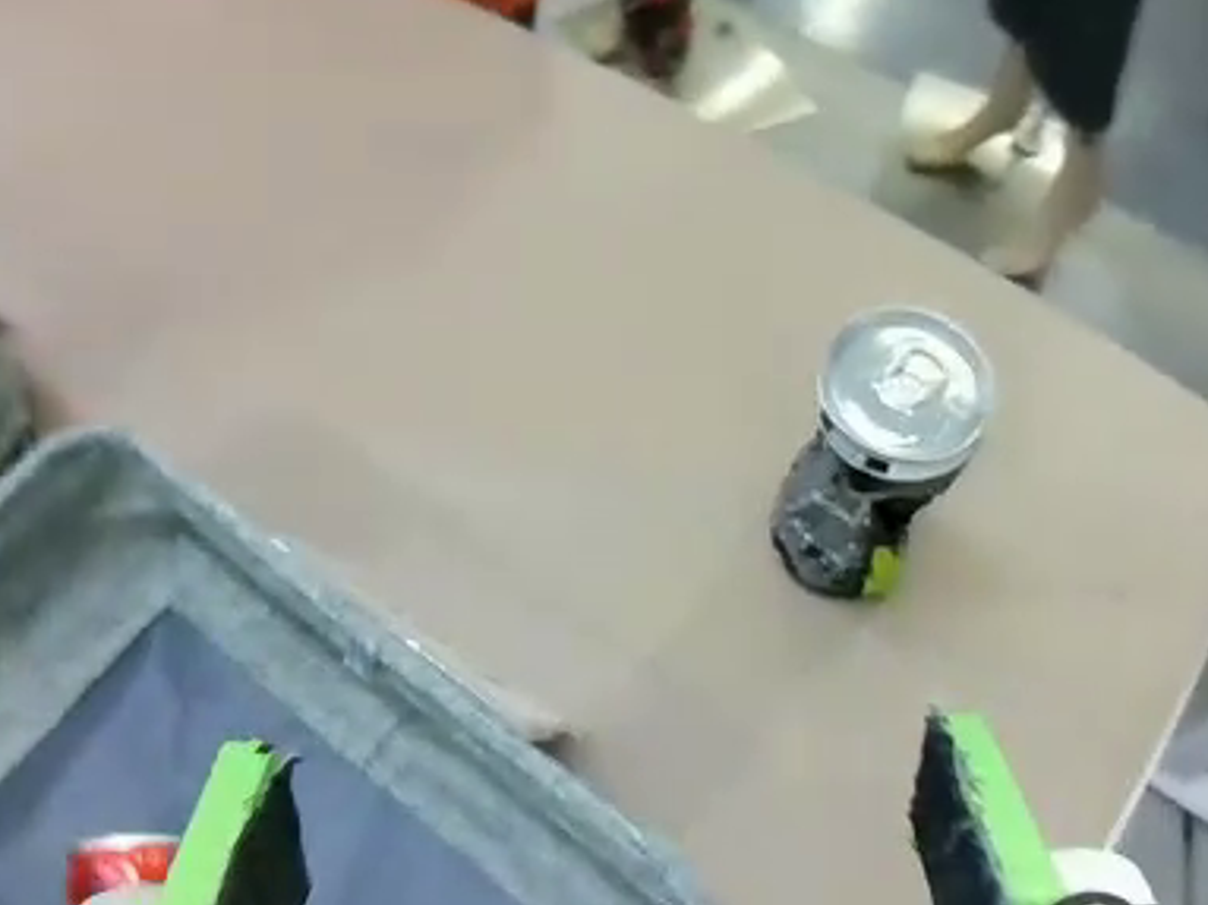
Q: What would you say the width of the can at [903, 386] is? Report lengths in centimetres.
A: Probably around 4.4 centimetres.
Q: The can at [903, 386] is how far from the camera? Report lengths in centimetres.
A: 33.0 centimetres from the camera.
